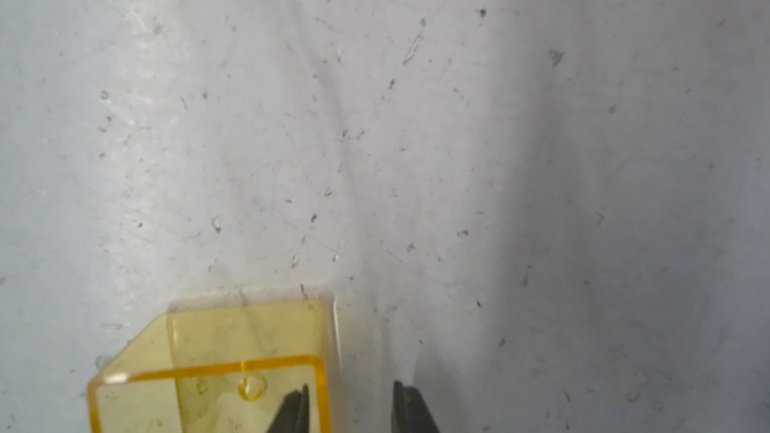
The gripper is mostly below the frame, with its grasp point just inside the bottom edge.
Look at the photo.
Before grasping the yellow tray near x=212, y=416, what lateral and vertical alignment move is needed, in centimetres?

left 3.4 centimeters; down 0.9 centimeters

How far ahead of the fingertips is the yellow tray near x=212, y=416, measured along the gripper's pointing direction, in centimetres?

0.6 centimeters

